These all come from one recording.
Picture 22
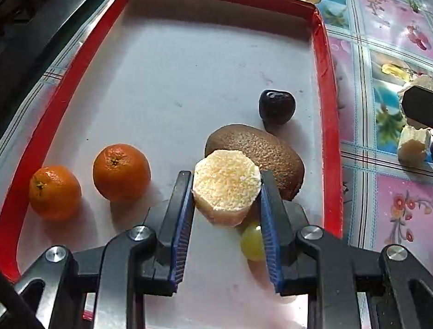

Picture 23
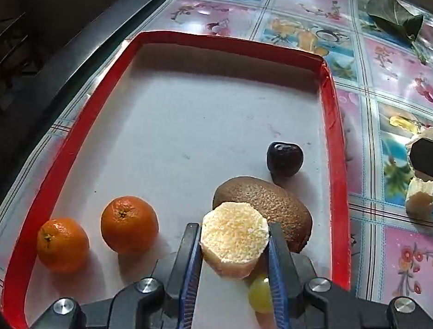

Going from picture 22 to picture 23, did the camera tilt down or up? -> Up
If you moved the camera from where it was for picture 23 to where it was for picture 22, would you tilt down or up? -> Down
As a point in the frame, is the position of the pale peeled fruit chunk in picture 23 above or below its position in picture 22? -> Below
